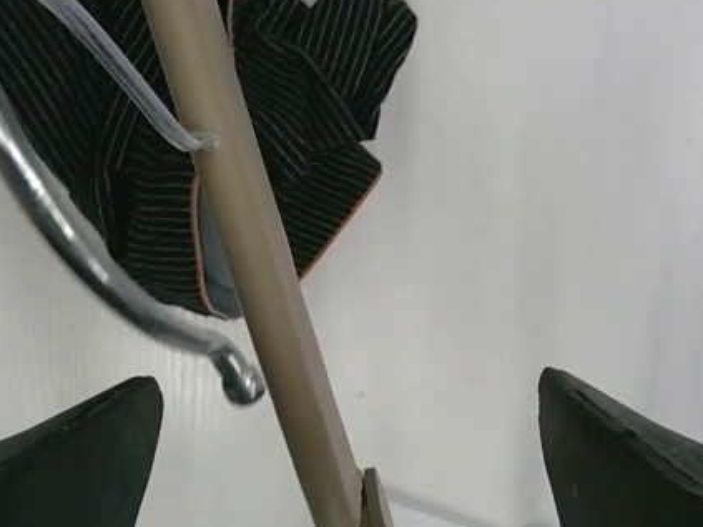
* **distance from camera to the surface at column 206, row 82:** 125 millimeters
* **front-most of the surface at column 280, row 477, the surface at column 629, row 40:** The surface at column 280, row 477
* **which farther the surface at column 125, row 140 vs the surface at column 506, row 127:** The surface at column 506, row 127
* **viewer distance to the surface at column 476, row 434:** 444 millimeters
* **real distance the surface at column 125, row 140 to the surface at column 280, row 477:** 212 millimeters
